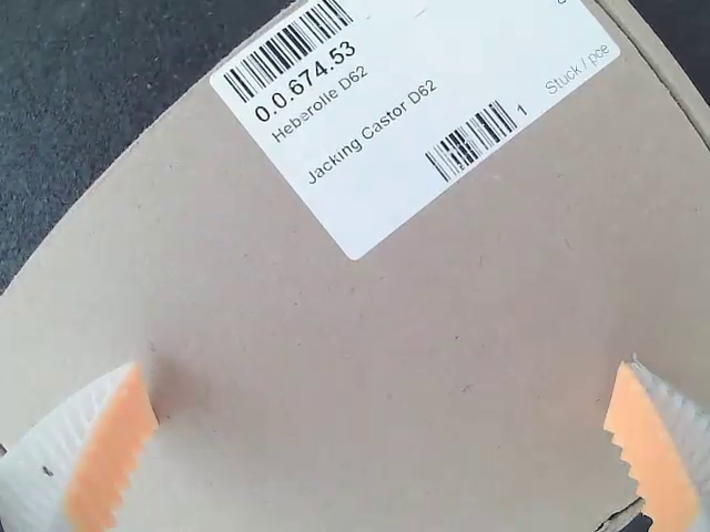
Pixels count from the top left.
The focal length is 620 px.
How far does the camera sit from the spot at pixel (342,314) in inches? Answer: 5.0 inches
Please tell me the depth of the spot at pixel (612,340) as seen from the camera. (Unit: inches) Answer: 5.2 inches
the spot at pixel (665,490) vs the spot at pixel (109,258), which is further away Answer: the spot at pixel (109,258)
